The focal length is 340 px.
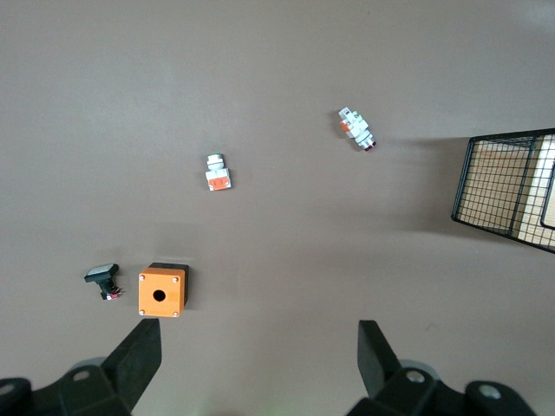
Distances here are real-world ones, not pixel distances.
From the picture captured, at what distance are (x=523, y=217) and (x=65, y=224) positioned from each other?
2.496ft

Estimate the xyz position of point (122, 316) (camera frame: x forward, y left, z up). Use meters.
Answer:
(0.652, 0.308, -0.205)

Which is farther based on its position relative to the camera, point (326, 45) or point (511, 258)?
point (511, 258)

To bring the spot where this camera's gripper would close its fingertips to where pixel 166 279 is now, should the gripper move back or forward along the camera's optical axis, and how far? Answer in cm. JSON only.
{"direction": "forward", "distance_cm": 41.4}

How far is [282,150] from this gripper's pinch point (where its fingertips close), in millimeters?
480

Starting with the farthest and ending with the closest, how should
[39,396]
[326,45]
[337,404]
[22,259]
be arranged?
1. [337,404]
2. [22,259]
3. [326,45]
4. [39,396]

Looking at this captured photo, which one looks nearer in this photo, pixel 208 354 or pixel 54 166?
pixel 54 166

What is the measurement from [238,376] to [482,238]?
0.56 meters

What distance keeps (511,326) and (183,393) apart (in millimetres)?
681

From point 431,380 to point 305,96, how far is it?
55.8 cm

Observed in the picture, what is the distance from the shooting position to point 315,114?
1.979 feet

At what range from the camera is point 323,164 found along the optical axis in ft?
2.02

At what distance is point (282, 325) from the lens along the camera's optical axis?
26.11 inches

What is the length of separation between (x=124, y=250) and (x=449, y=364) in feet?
2.26

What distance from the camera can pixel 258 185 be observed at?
62.0 centimetres

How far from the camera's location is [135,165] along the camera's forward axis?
0.61m

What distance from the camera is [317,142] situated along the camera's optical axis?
24.06 inches

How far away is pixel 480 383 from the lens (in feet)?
0.33

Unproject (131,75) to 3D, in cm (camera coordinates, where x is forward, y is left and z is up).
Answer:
(58.3, 26.0, 23.8)

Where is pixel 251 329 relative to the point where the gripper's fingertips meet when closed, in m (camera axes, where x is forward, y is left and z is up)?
(0.499, 0.047, -0.171)

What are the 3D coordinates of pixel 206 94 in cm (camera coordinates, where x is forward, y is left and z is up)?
(59.2, 13.0, 20.8)

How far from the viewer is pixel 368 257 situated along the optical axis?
25.46 inches

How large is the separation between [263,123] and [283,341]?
425mm

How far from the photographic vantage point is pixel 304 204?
0.63 metres

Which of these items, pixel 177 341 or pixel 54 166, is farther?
pixel 177 341

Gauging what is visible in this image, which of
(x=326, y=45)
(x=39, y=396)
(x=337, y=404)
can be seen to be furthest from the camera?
(x=337, y=404)

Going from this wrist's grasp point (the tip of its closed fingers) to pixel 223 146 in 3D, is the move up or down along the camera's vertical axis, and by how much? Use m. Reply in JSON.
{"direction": "up", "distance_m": 0.181}
